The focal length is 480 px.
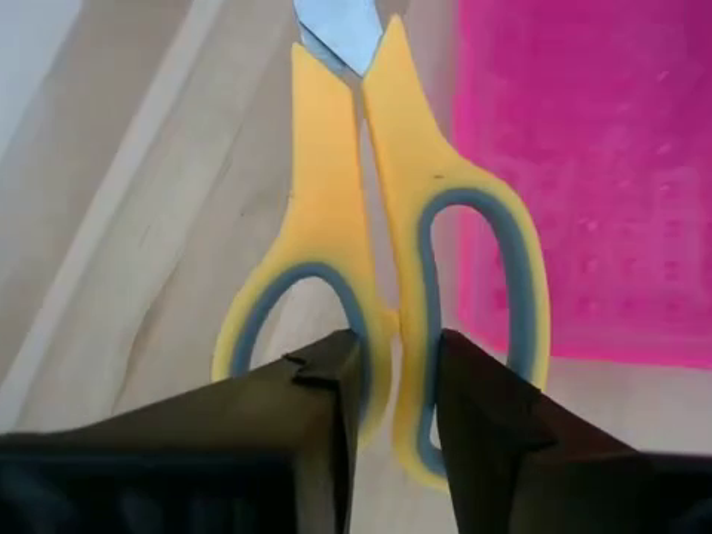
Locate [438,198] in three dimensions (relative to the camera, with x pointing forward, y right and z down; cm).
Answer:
(9.8, 1.7, -1.4)

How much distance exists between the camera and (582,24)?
22.1cm

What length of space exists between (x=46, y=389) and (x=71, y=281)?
0.044 m

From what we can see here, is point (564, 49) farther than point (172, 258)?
Yes

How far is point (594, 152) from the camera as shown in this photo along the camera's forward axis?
0.209m

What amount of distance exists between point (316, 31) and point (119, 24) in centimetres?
16.7

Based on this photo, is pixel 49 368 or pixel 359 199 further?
pixel 49 368

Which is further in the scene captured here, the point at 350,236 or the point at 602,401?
the point at 602,401

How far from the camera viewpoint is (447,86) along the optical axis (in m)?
0.213

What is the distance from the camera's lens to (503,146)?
208 mm

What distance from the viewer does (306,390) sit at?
2.83 inches

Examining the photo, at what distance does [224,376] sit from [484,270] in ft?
0.413

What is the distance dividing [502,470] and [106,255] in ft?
0.584

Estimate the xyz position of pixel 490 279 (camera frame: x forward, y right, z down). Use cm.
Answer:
(19.3, 5.3, 0.5)

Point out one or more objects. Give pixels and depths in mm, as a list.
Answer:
- pink lid (610, 177): 207 mm
- yellow-handled scissors (371, 282): 97 mm

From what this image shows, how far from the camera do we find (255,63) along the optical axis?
214mm

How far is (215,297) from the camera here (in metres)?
0.192

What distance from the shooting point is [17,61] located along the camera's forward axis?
208mm
